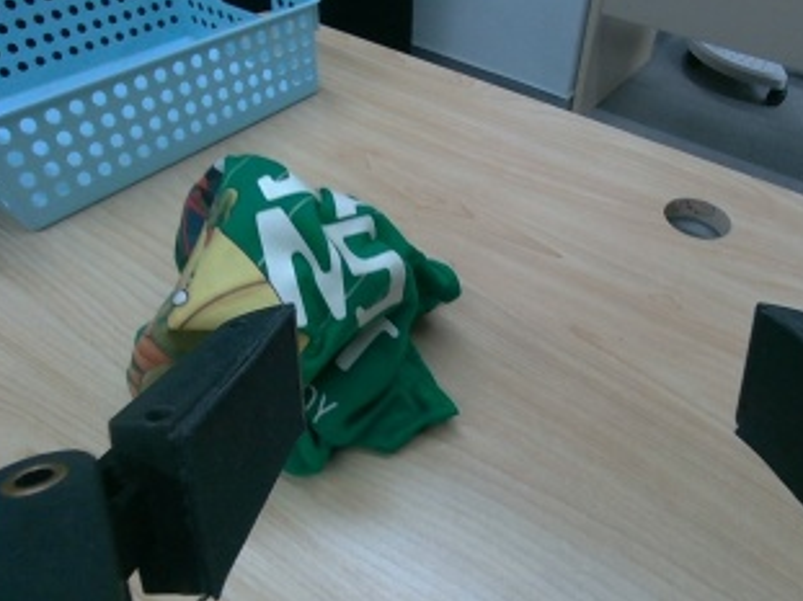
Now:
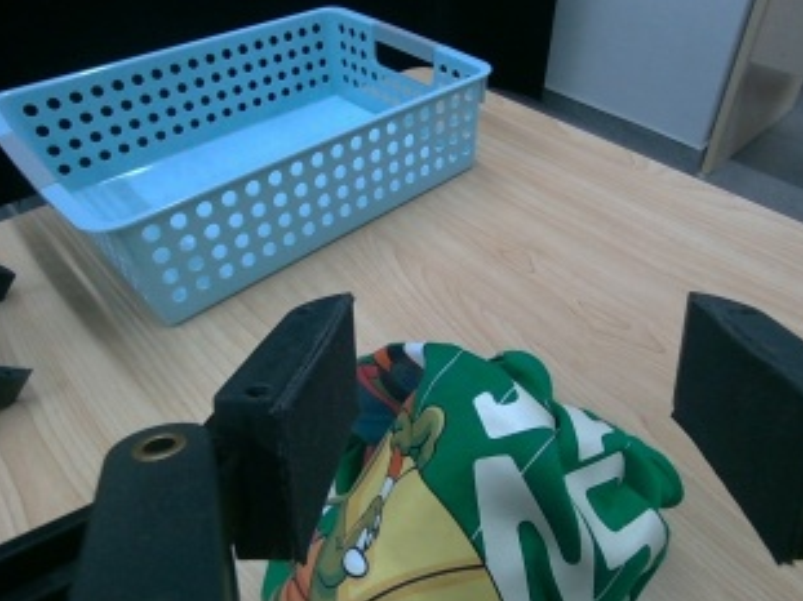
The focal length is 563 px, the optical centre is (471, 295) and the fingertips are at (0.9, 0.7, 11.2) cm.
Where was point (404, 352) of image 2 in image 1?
[214, 168]
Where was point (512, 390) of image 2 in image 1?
[285, 173]
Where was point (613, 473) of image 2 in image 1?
[363, 227]
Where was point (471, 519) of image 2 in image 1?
[257, 252]
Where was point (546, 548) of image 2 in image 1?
[311, 267]
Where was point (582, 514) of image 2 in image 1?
[334, 245]
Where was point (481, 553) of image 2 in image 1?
[265, 273]
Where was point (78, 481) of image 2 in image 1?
out of view
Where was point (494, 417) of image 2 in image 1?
[271, 188]
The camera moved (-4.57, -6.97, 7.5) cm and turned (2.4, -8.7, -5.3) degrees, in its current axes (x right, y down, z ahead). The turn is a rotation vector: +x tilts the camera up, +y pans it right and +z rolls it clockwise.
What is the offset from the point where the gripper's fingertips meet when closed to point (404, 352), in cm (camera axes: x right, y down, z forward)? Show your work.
Match in image 1: (214, 168)
Lens distortion: small
Corrected for the turn = (214, 168) rotated by (-2.4, 8.7, 5.3) degrees = (324, 181)
Shift in y = 181 - 352 = -171 px
Pixels from centre = 181 - 295 = -114 px
Depth = (focal length × move down - pixels from centre × move ahead) / shift = (563 × (-6.97) - (-114) × 7.5) / (-171) = (-3924.11 - (-855)) / (-171) = -3069.11 / (-171) = 17.9 cm
Right of the camera = (x - centre x) × depth / focal length = (404 - 471) × 17.9 / 563 = -2.1 cm
Down from the camera = (y - centre y) × depth / focal length = (352 - 295) × 17.9 / 563 = 1.8 cm
Offset = (right, down, depth) - fingertips = (-2.1, 1.8, 17.9) - (0.9, 0.7, 11.2) = (-3.0, 1.1, 6.7) cm
Between the fingers? no
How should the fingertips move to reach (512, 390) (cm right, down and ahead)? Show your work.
Match in image 1: (285, 173)
Lens distortion: small
Corrected for the turn = (285, 173) rotated by (-2.4, 8.7, 5.3) degrees = (387, 189)
Shift in y = 189 - 390 = -201 px
Pixels from centre = 189 - 295 = -106 px
Depth = (focal length × move down - pixels from centre × move ahead) / shift = (563 × (-6.97) - (-106) × 7.5) / (-201) = (-3924.11 - (-795)) / (-201) = -3129.11 / (-201) = 15.6 cm
Right of the camera = (x - centre x) × depth / focal length = (512 - 471) × 15.6 / 563 = 1.1 cm
Down from the camera = (y - centre y) × depth / focal length = (390 - 295) × 15.6 / 563 = 2.6 cm
Offset = (right, down, depth) - fingertips = (1.1, 2.6, 15.6) - (0.9, 0.7, 11.2) = (0.2, 1.9, 4.4) cm
Between the fingers? no
